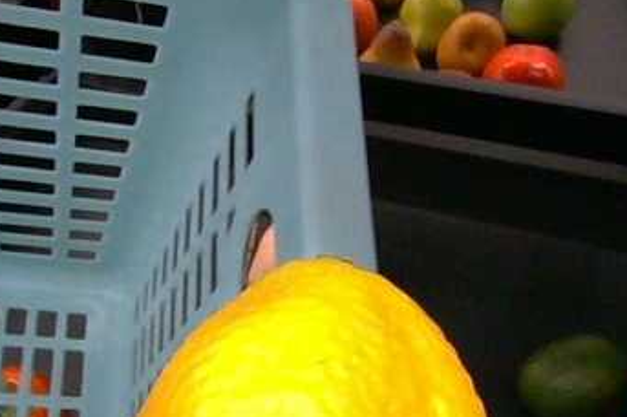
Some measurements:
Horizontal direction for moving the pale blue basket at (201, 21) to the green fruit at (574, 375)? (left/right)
right

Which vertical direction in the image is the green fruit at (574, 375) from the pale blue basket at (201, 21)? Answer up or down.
down

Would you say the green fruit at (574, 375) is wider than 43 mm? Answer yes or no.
yes

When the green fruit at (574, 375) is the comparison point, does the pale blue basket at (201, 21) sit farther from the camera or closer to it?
closer

